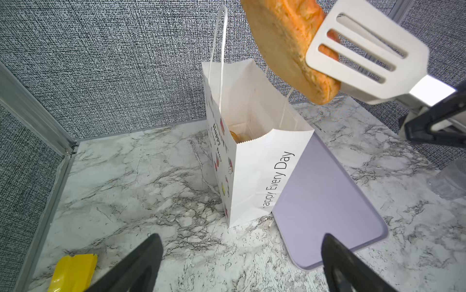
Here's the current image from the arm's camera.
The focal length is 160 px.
[request] Identify whether the paper bag at pixel [248, 108] is left or right of the gripper in the image.
[reply] right
[request] Please report the distance between the fingertips and the lilac tray at pixel [322, 204]. [millimeters] A rough figure will do. Don't use digits.
[reply] four hundred fourteen millimetres
[request] Tell me how far the end effector's fingertips are from the yellow plastic scoop at pixel [73, 273]. [millimeters] A rough figure will do. Don't use digits.
[reply] four hundred fifteen millimetres
[request] What forward advance puts the fingertips level with the paper bag at pixel [248, 108]? [millimeters] A rough figure will do. Don't use digits.
[reply] three hundred forty-eight millimetres
